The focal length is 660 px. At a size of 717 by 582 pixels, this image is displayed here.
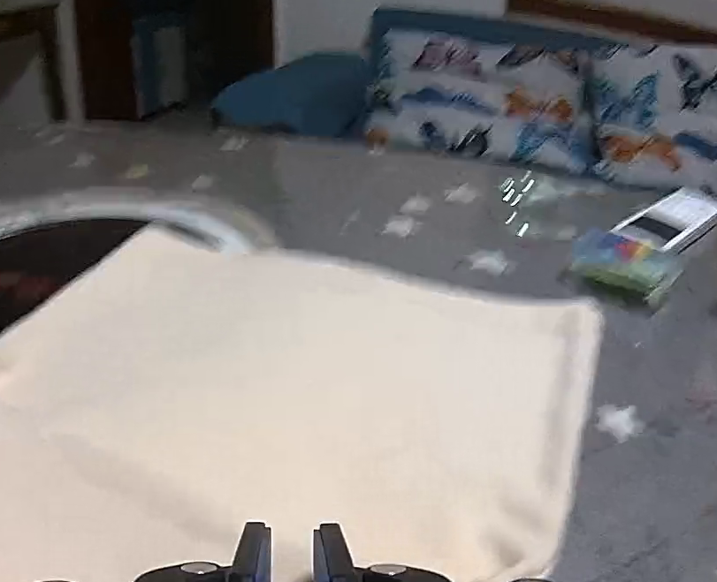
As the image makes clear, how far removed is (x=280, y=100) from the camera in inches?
58.16

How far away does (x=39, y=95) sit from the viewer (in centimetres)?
251.1

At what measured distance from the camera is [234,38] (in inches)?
140.13

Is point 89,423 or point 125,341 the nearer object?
point 89,423

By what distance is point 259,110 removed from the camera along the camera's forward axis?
4.735ft

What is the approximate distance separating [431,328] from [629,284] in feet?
0.447

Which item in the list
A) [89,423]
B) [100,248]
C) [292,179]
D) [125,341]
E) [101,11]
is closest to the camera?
[89,423]

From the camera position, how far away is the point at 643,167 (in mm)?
1727

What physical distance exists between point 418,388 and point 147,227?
229 millimetres

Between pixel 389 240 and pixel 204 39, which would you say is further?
pixel 204 39

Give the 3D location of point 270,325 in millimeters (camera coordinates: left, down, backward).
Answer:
(43, 17, -323)

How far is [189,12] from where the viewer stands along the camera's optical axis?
348.3cm

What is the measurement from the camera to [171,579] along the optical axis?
8.8 cm

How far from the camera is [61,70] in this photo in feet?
8.020

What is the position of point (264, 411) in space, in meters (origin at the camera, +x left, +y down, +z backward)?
(0.038, 0.049, -0.264)

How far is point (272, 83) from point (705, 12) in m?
1.755

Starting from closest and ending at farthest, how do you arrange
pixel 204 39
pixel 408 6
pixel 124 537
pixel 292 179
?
pixel 124 537, pixel 292 179, pixel 408 6, pixel 204 39

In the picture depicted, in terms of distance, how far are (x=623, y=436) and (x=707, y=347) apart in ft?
0.375

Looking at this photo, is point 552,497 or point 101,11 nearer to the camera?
point 552,497

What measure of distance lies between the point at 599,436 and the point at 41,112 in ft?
9.306

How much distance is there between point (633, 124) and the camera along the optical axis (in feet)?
5.729

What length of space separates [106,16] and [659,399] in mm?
2756

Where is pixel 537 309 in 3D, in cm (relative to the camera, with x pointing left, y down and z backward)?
(-9.5, 0.8, -34.0)
